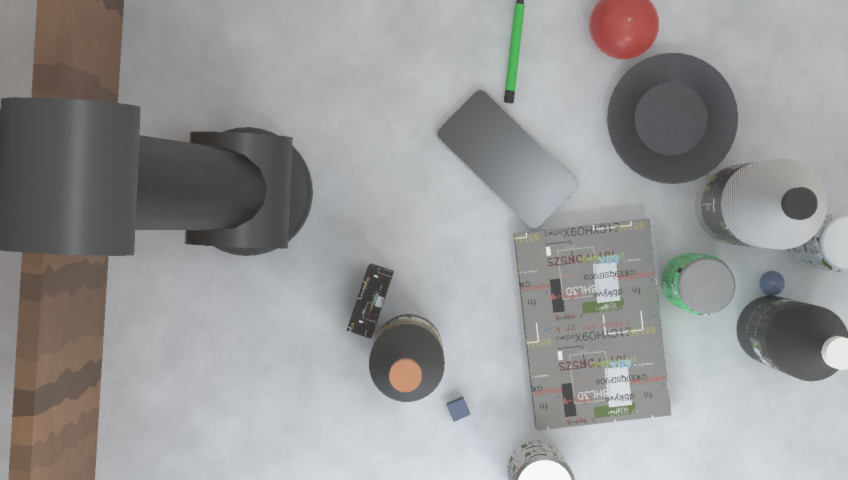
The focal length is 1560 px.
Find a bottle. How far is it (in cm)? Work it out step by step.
Location: (762, 204)
Edges: (761, 161), (761, 247)
Size in pixels = 247 - 161 = 86 px
True size ~ 8.3 cm
Depth = focal length * true size / size in pixels = 1560 * 8.3 / 86 = 150.6 cm
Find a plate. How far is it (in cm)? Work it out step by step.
Location: (672, 118)
Edges: (607, 118), (737, 118)
Size in pixels = 737 - 607 = 130 px
True size ~ 14.4 cm
Depth = focal length * true size / size in pixels = 1560 * 14.4 / 130 = 172.8 cm
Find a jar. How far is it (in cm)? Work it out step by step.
Location: (698, 283)
Edges: (698, 254), (698, 314)
Size in pixels = 314 - 254 = 60 px
True size ~ 6.3 cm
Depth = focal length * true size / size in pixels = 1560 * 6.3 / 60 = 163.8 cm
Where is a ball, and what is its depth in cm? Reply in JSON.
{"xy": [772, 283], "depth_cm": 171.7}
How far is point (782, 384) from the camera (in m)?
1.747
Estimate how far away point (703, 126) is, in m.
1.738
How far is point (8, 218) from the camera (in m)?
1.180
